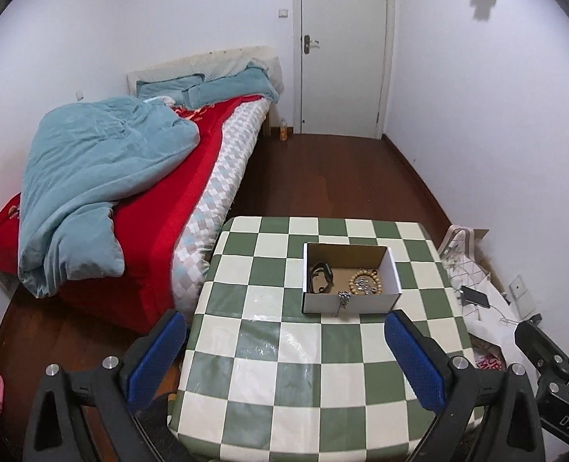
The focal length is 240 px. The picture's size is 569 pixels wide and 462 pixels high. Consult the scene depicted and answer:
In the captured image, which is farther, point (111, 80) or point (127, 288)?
point (111, 80)

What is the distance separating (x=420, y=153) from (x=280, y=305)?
169.9 centimetres

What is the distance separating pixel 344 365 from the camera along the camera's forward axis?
1.198ft

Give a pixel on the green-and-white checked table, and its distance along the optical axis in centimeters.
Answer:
(266, 371), 36.0 centimeters

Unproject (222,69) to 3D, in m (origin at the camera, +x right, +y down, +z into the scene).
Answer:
(-0.563, -1.493, 1.826)

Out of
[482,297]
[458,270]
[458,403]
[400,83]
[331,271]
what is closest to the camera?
[458,403]

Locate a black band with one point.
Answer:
(320,277)

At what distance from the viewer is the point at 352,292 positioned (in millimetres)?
475

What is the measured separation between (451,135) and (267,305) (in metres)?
1.440

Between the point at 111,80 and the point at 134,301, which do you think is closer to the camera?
the point at 134,301

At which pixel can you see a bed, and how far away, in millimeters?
(132, 194), 634 millimeters

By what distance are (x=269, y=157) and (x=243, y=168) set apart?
1047 mm

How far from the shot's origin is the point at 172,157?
2.516 ft

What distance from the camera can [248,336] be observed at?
0.410 meters

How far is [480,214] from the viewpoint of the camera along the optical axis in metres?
0.927

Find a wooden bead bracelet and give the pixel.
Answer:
(366, 281)

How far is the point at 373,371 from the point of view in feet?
1.154

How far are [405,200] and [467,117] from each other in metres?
0.737

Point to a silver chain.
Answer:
(344,299)

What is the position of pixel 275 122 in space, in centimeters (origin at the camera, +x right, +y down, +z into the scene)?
(-8.8, -111.0, 229.8)

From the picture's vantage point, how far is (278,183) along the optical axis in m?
1.639

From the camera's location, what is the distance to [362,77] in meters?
1.908

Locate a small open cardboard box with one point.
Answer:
[365,303]
